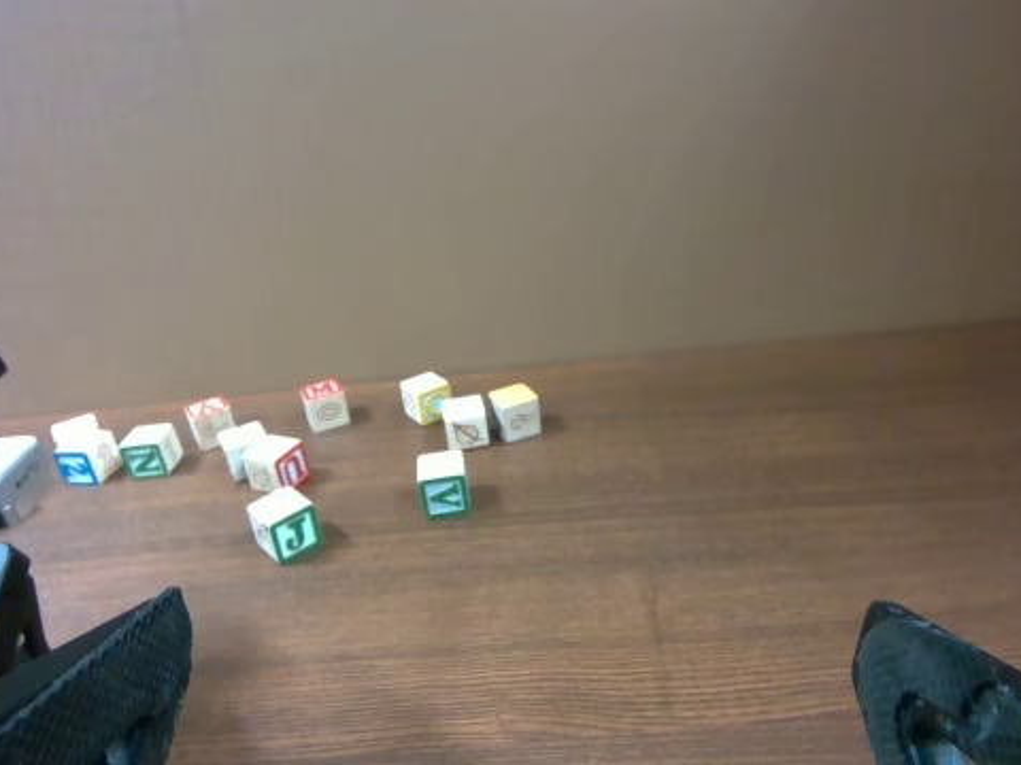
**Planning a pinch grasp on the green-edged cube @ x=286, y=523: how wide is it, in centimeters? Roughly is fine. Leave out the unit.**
4

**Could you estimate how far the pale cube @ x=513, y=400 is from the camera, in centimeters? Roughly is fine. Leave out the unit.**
51

